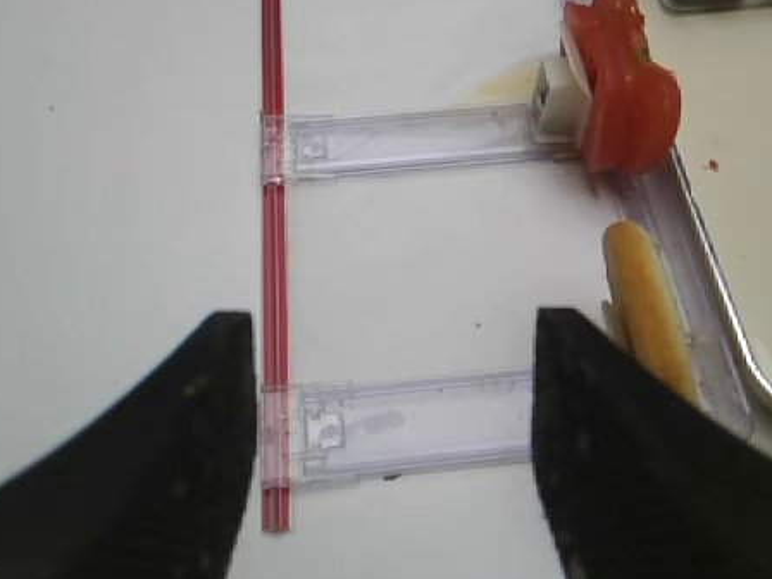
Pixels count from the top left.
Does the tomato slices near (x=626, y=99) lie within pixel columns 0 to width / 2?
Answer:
no
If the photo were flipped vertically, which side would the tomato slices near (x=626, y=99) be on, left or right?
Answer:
right
